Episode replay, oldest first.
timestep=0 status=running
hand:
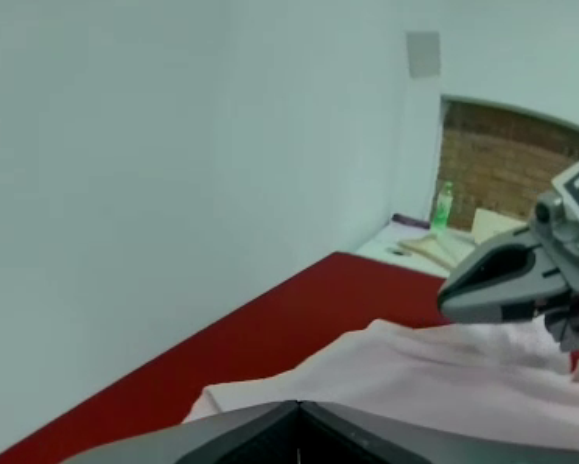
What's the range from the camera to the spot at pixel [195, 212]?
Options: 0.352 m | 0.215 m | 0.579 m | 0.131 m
0.215 m
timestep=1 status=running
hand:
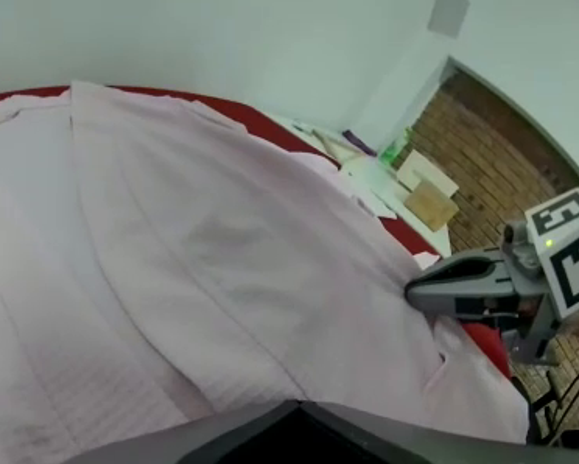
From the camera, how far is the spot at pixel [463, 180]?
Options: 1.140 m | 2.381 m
1.140 m
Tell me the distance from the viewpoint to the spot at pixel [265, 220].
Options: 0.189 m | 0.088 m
0.189 m
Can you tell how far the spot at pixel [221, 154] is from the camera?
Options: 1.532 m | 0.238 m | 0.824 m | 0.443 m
0.238 m
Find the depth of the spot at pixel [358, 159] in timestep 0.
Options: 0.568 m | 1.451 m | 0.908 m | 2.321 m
0.568 m
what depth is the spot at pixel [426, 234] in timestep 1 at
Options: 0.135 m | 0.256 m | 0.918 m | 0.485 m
0.485 m
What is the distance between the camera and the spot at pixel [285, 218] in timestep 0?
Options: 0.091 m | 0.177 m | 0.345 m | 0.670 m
0.345 m
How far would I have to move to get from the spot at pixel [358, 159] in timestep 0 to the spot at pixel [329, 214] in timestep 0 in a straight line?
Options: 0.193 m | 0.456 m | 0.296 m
0.193 m
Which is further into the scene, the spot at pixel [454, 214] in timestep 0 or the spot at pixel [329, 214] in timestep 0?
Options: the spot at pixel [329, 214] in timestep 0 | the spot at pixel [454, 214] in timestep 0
the spot at pixel [454, 214] in timestep 0
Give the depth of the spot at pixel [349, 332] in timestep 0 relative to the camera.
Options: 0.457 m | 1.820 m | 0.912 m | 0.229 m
0.229 m
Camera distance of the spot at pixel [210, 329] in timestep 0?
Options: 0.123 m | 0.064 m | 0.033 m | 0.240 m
0.240 m
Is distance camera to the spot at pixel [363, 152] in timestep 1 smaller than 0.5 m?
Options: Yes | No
No
